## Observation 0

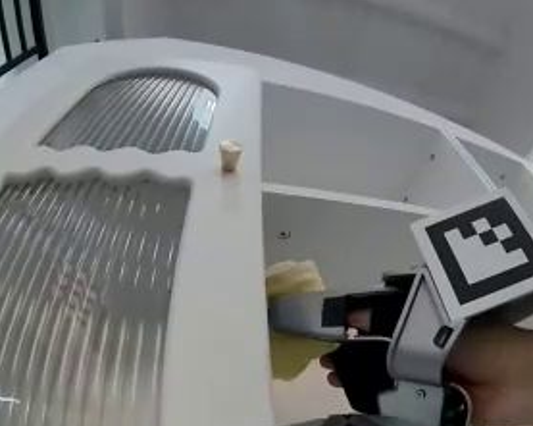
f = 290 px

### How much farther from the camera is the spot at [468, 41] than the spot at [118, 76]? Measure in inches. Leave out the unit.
109.3

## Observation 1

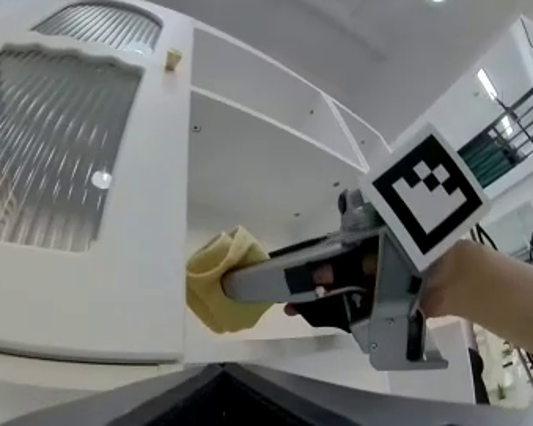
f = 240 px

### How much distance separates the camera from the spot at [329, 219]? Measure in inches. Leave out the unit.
22.0

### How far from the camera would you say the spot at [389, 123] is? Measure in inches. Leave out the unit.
184.3

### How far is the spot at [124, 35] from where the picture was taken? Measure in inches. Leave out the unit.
10.9

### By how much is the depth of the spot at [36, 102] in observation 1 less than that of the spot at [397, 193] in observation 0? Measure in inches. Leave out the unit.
19.8

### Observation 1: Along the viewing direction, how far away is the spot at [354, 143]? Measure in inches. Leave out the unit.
22.4

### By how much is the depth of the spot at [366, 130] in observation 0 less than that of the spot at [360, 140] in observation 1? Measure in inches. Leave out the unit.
10.1

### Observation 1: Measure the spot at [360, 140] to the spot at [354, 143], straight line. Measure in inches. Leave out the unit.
11.6

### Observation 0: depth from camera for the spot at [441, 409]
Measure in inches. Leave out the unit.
4.2

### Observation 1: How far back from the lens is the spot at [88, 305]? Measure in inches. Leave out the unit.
3.9

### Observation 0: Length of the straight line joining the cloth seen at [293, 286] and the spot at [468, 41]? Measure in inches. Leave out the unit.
185.8

